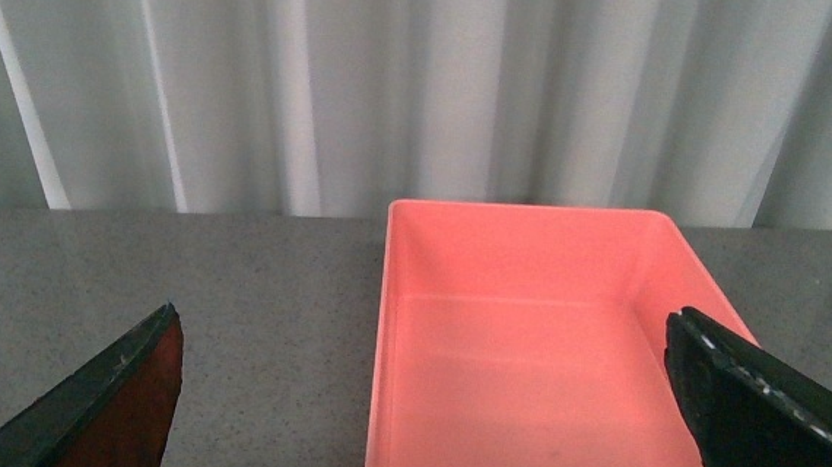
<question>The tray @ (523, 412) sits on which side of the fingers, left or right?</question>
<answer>right</answer>
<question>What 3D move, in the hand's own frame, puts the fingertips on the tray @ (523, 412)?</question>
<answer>11.1cm right, then 29.9cm down, then 22.4cm forward</answer>
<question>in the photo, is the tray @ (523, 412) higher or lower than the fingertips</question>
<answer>lower</answer>
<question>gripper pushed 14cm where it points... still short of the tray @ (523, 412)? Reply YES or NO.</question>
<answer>YES</answer>
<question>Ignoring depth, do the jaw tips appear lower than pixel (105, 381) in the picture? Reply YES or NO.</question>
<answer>NO</answer>
